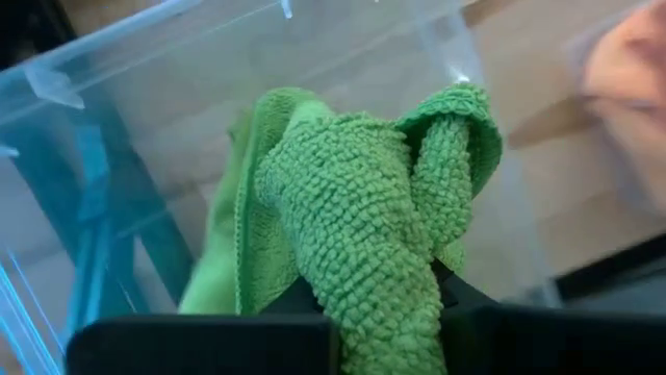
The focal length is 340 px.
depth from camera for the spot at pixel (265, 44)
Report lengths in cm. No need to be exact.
Roughly 25 cm.
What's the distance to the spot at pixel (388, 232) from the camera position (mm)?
Estimated at 70 mm.
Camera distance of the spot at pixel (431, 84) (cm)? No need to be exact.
26 cm from the camera.
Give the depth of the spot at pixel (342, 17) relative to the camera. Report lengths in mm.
Maybe 250 mm.
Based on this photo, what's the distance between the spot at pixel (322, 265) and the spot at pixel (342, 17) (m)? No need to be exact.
Just about 0.23 m.
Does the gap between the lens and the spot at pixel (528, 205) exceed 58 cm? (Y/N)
N
